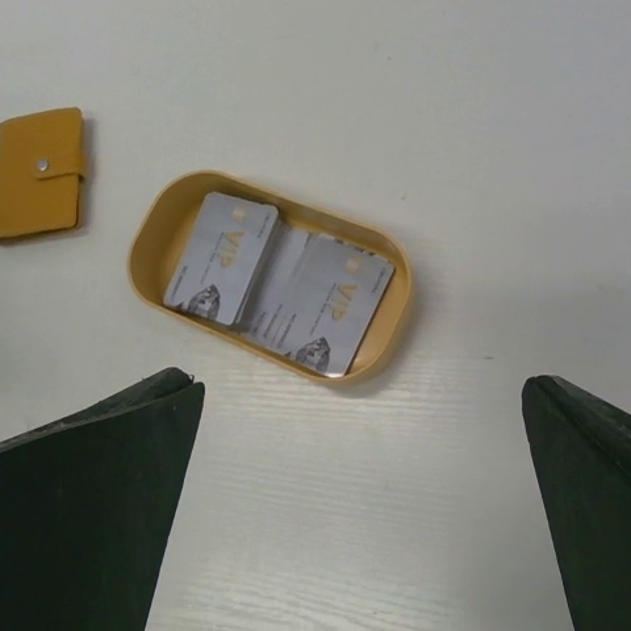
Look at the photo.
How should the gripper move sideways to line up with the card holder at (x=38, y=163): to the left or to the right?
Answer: left
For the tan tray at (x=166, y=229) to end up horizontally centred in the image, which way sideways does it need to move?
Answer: right
